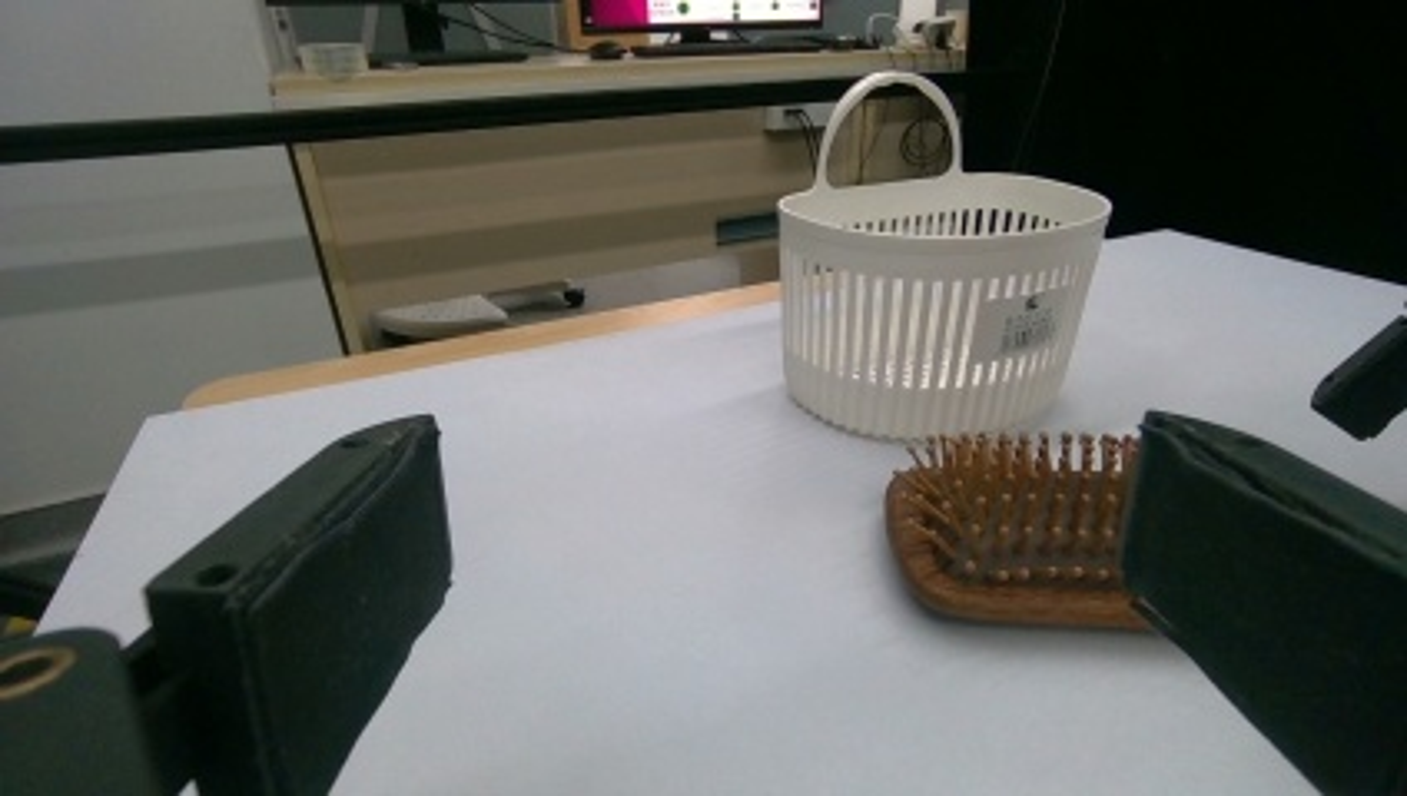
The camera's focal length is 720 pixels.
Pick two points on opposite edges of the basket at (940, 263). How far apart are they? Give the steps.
Actual size ≈ 14.0 cm
Opposite edges: (781, 225), (1078, 307)
Size in the image = √((1078 − 781)² + (307 − 225)²) = 308 px
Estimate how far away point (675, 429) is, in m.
0.360
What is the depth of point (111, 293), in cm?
118.6
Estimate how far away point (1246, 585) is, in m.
0.071
